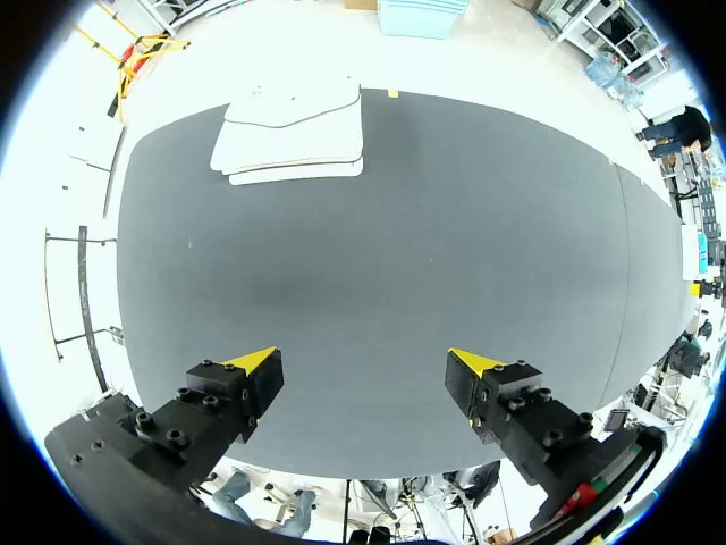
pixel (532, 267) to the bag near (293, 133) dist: 39.7 cm
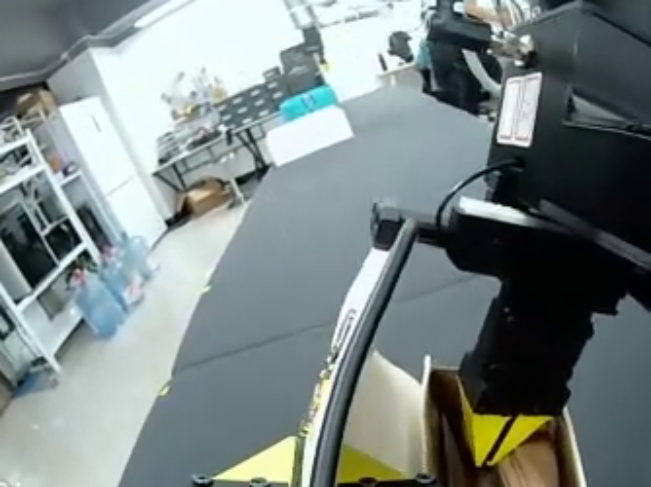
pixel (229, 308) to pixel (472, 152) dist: 61.8 cm
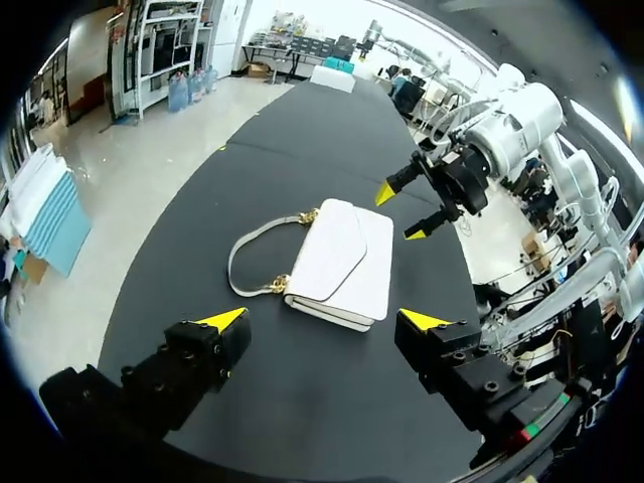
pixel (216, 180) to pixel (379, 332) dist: 43.6 cm
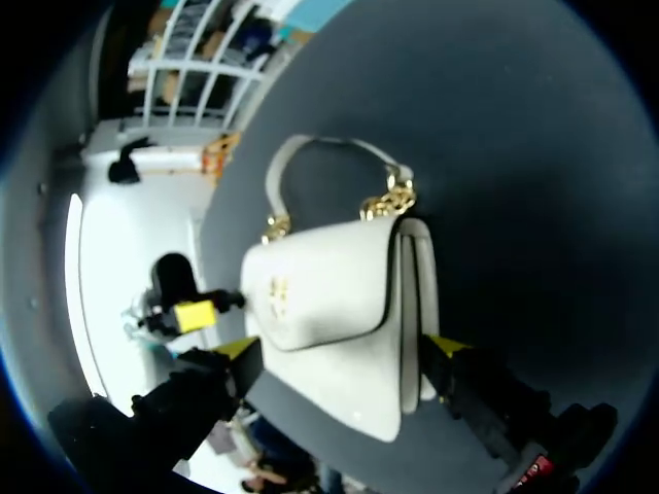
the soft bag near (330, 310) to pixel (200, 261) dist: 269.2 cm
